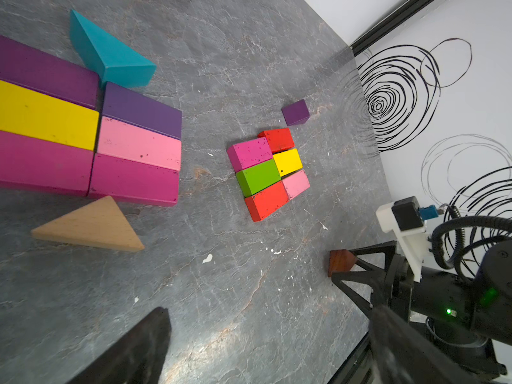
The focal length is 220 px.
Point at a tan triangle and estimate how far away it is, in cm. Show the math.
Position in the image: (96, 226)
Endpoints: (87, 245), (92, 202)
Size in pixels = √((92 − 87)² + (245 − 202)²) = 43 px
Physical size ≈ 2.5 cm
Depth = focal length × physical size / size in pixels = 220 × 2.5 / 43 = 12.8 cm
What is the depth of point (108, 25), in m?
0.194
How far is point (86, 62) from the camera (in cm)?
17.0
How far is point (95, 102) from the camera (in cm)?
16.1
